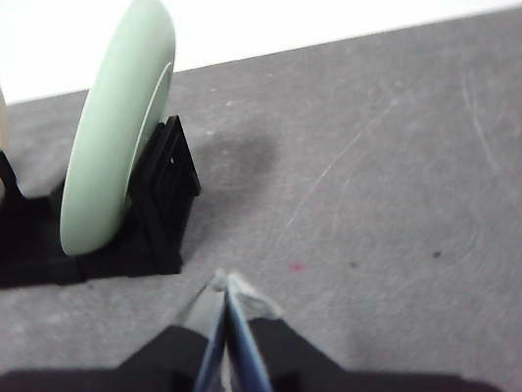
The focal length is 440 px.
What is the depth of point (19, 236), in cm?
41.8
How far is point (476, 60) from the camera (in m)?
0.531
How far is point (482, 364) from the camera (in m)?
0.223
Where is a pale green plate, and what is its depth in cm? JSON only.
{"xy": [126, 98], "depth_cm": 25.4}
